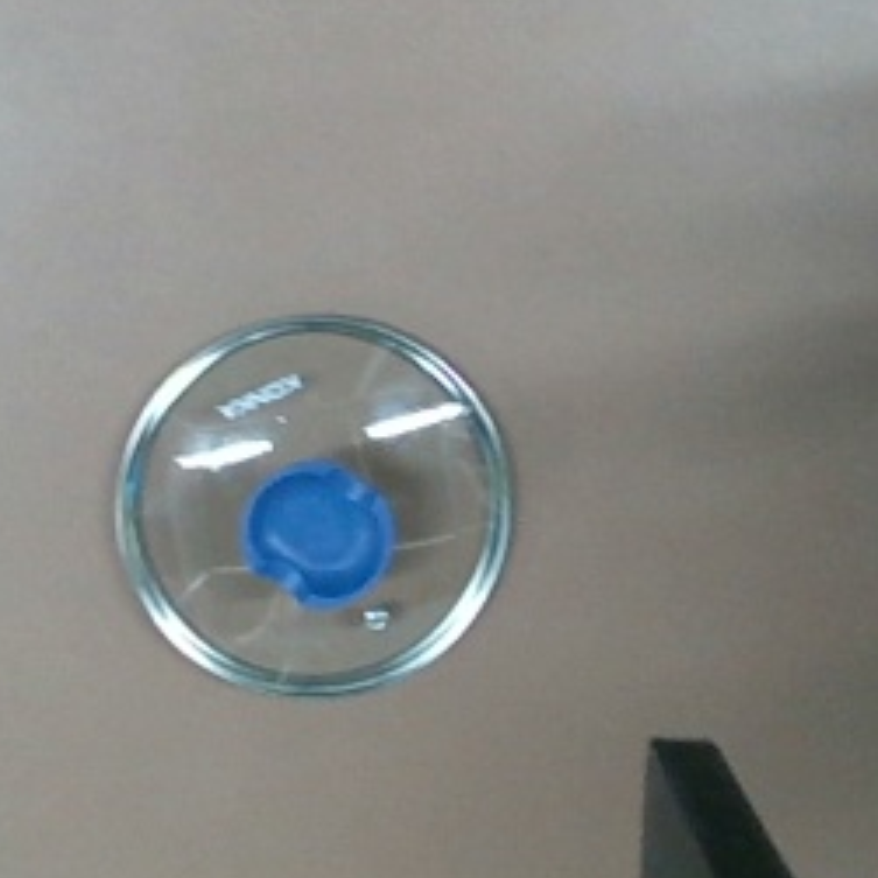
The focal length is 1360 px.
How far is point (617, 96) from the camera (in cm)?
59.8
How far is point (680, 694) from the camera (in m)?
0.622
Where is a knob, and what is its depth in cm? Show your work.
Location: (316, 526)
Endpoints: (259, 492), (380, 575)
Size in pixels = √((380 − 259)² + (575 − 492)²) = 147 px
Physical size ≈ 6.0 cm
Distance from the camera = focal length × physical size / size in pixels = 1360 × 6.0 / 147 = 55.5 cm
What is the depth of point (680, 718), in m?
0.623
